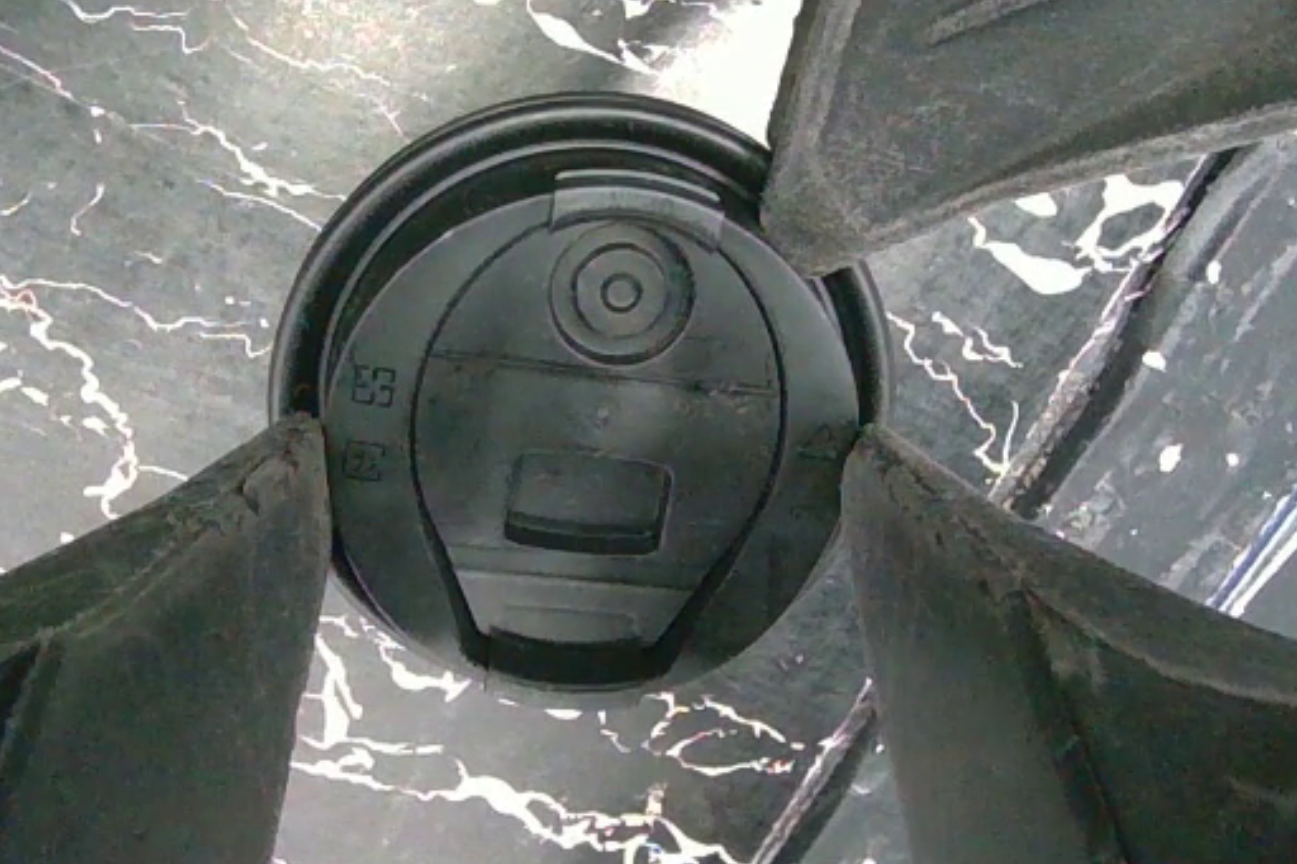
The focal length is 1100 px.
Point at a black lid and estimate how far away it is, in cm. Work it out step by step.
Position in the image: (583, 381)
Edges: (468, 669), (675, 108)
Size in the image = √((675 - 468)² + (669 - 108)²) = 598 px
Real size ≈ 7.9 cm
Depth = focal length × real size / size in the image = 1100 × 7.9 / 598 = 14.5 cm
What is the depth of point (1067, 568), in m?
0.093
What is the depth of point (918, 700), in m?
0.113
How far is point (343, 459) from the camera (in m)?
0.141
